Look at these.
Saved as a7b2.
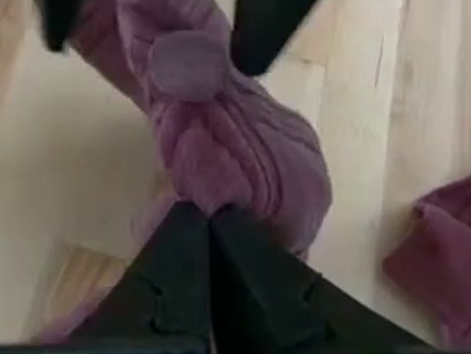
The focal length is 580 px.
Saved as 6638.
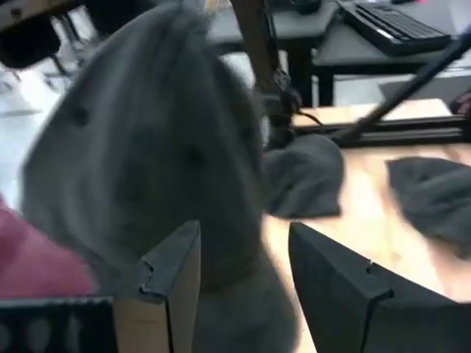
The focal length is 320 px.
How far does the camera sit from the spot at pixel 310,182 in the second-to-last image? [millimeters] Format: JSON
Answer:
{"estimate_mm": 121}
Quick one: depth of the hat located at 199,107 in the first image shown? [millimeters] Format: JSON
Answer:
{"estimate_mm": 109}
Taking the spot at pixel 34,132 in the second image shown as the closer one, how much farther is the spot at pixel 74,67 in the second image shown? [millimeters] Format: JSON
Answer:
{"estimate_mm": 651}
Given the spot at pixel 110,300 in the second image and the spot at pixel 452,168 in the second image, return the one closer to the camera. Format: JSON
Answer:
{"estimate": "spot at pixel 110,300 in the second image"}
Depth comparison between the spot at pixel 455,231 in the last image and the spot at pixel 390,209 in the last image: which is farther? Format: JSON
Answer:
{"estimate": "spot at pixel 390,209 in the last image"}
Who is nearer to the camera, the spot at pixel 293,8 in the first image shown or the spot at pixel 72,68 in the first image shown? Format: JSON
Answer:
{"estimate": "spot at pixel 293,8 in the first image shown"}
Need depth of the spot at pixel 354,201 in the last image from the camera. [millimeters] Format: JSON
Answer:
{"estimate_mm": 553}
